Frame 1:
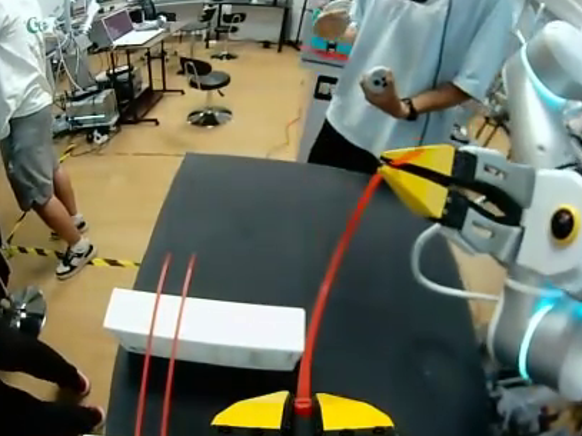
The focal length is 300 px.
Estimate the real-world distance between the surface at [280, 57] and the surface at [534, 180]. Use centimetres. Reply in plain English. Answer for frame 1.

approx 411.2 centimetres

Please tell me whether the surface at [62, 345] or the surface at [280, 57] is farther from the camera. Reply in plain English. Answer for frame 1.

The surface at [280, 57] is more distant.

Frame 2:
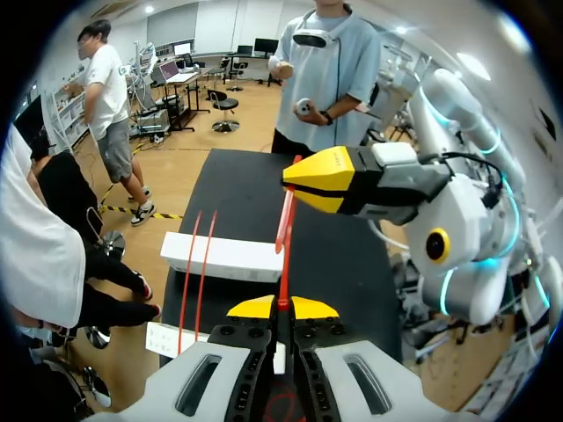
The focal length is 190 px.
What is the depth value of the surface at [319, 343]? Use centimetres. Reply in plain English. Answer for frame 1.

47.8 centimetres, roughly.

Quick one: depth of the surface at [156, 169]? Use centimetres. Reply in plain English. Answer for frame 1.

188.7 centimetres.

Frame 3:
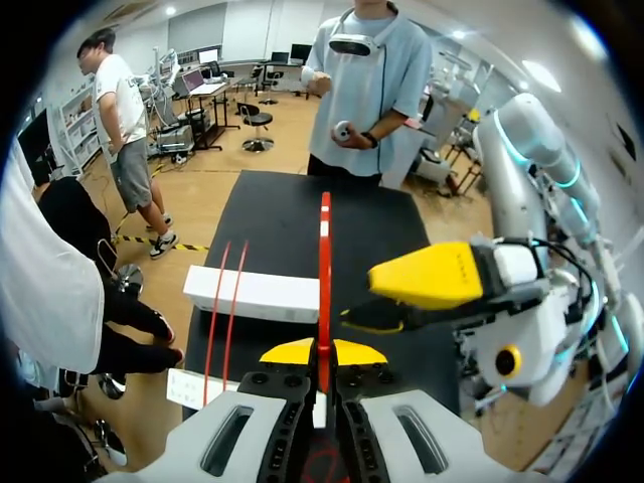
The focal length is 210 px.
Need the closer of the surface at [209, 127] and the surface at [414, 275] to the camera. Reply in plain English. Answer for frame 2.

The surface at [414, 275] is in front.

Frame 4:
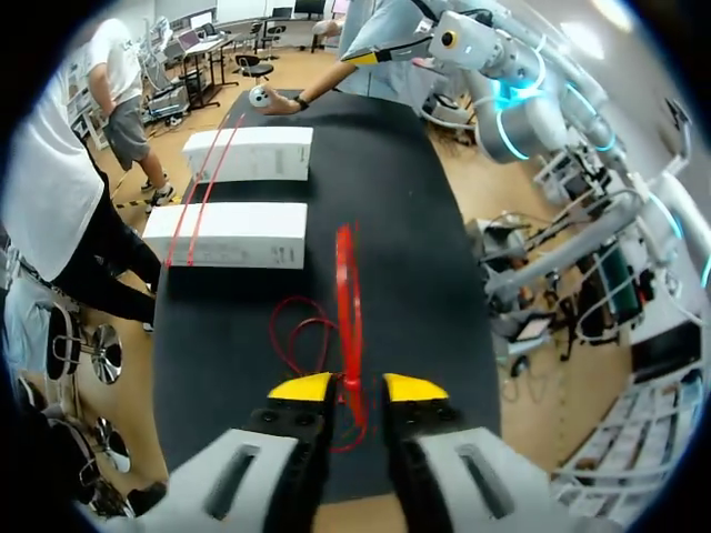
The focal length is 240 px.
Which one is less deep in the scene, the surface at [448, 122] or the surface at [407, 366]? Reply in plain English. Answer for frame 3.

That's the surface at [407, 366].

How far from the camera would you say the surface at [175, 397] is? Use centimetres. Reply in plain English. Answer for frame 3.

Looks like 22.3 centimetres.

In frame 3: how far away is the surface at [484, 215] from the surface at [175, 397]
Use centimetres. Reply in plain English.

Roughly 335.4 centimetres.

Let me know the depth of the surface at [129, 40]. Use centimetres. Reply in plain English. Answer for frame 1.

It's 167.7 centimetres away.

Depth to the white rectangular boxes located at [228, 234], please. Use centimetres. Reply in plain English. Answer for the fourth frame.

28.9 centimetres.

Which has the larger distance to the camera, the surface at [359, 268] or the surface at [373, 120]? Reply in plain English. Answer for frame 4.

The surface at [373, 120] is further away.

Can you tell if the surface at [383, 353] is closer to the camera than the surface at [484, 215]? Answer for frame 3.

yes

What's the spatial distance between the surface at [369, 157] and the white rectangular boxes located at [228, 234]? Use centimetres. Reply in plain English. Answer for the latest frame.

My estimate is 43.8 centimetres.

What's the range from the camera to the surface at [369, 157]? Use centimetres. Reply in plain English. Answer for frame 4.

Roughly 57.6 centimetres from the viewpoint.

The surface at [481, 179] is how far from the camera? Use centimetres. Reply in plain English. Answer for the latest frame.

204.6 centimetres from the camera.

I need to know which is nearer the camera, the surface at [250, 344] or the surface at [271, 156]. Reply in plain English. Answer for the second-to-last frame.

The surface at [250, 344] is nearer.

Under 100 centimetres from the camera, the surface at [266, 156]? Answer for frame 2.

yes

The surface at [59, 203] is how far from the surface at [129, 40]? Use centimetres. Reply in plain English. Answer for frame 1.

That's roughly 132.2 centimetres.

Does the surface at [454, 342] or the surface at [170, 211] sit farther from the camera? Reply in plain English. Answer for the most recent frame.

That's the surface at [454, 342].

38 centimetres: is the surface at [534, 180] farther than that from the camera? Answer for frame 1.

no

